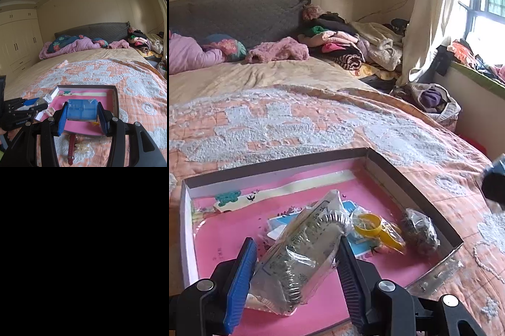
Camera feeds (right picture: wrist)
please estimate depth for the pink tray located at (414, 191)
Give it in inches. 12.3 inches
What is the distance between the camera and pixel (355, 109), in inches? 25.9 inches
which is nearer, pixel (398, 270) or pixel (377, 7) Pixel (398, 270)
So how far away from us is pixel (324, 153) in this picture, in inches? 13.6 inches
